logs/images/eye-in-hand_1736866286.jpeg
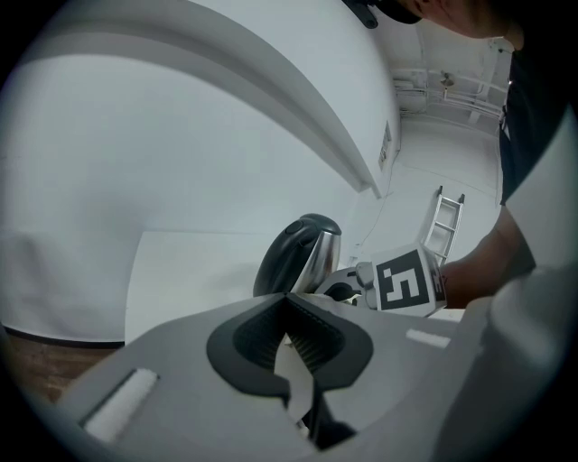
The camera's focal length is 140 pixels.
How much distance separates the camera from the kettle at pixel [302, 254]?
22.0 cm
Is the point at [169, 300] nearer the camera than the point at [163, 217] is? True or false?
True
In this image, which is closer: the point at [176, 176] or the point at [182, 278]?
The point at [182, 278]
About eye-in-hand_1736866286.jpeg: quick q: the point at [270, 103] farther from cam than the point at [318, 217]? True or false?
True
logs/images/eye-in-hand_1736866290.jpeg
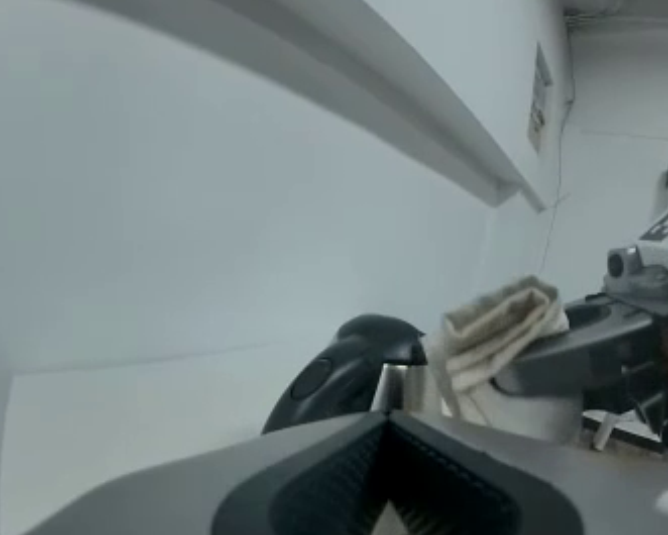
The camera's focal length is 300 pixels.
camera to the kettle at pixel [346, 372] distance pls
19.1 cm
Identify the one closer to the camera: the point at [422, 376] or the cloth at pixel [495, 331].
The cloth at pixel [495, 331]
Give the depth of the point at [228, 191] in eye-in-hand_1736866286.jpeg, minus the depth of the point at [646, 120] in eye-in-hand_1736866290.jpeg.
-70.8 cm
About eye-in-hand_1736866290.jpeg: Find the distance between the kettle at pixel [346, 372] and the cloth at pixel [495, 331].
9.6 cm
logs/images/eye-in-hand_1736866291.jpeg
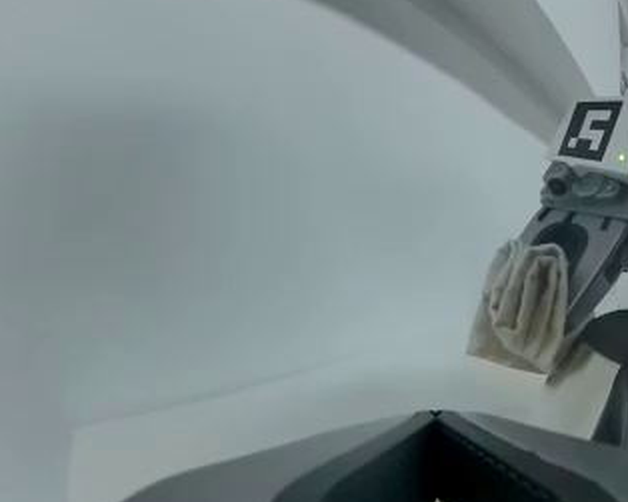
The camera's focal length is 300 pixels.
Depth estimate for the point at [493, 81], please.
54.3 cm
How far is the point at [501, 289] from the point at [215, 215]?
31.9 cm
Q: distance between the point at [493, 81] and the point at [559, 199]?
51.4 cm
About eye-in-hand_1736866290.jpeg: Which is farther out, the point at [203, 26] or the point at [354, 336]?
The point at [203, 26]
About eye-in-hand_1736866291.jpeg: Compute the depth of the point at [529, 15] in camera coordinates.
39.0 cm
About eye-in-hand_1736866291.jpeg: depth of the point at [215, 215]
37.5 cm
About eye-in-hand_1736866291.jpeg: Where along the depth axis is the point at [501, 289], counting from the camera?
17.7 cm
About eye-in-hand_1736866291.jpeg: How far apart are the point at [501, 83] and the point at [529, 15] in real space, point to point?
18.2 cm
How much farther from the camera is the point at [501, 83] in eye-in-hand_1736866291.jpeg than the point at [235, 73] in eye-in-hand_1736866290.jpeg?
8.0 cm
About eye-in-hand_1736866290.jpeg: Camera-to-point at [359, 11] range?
45.1 cm
